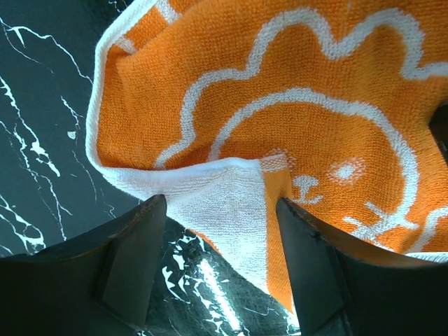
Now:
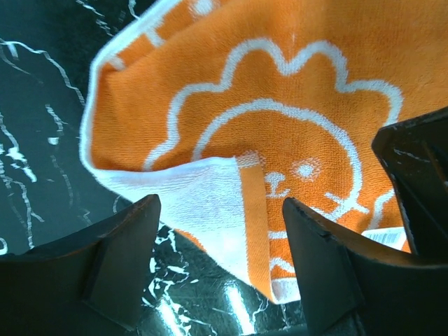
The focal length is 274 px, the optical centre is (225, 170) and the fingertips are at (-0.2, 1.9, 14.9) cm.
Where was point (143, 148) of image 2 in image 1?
[152, 148]
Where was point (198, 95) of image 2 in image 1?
[218, 85]
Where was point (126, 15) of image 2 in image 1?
out of view
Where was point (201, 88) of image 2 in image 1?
[221, 76]
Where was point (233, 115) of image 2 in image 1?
[260, 106]
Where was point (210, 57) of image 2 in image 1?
[233, 36]
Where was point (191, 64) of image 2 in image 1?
[209, 46]
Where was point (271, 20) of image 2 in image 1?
out of view
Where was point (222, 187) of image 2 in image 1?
[242, 189]
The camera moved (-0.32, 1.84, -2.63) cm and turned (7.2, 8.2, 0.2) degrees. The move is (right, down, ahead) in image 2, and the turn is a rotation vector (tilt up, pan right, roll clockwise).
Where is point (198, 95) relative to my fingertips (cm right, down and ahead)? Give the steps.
Match in image 1: (218, 85)
Lens distortion: small
Corrected for the turn = (218, 85) rotated by (-7.2, -8.2, -0.2) degrees = (179, 121)
Shift in y = 121 - 95 = 26 px
Pixels from centre = 121 - 170 = -49 px
Depth = (focal length · move down - pixels from centre · move ahead) / shift = (274 · 1.84 - (-49) · (-2.63)) / 26 = (504.16 - 128.87) / 26 = 375.29 / 26 = 14.4 cm
Right of the camera = (x - centre x) · depth / focal length = (198 - 225) · 14.4 / 274 = -1.4 cm
Down from the camera = (y - centre y) · depth / focal length = (95 - 170) · 14.4 / 274 = -3.9 cm
Offset = (right, down, depth) - fingertips = (-1.4, -3.9, 14.4) - (-0.2, 1.9, 14.9) = (-1.2, -5.8, -0.5) cm
Would closing now pinch that exact spot? no
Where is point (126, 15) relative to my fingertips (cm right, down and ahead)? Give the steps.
Match in image 1: out of view, so can't triangulate
Depth by eye ≈ 15.3 cm
Right of the camera ≈ -5.6 cm
Down from the camera ≈ -8.8 cm
Offset = (right, down, depth) - fingertips = (-5.6, -8.8, 15.3) - (-0.2, 1.9, 14.9) = (-5.4, -10.7, 0.4) cm
Would closing now pinch that exact spot? no
